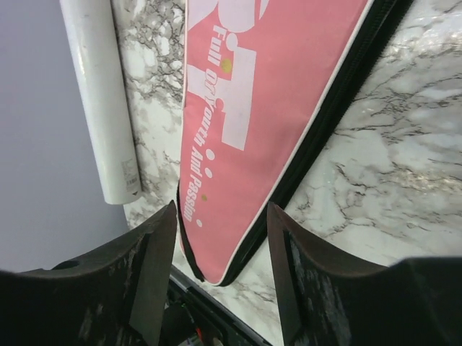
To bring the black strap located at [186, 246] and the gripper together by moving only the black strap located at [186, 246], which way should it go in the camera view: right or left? right
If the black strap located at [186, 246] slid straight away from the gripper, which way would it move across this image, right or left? left
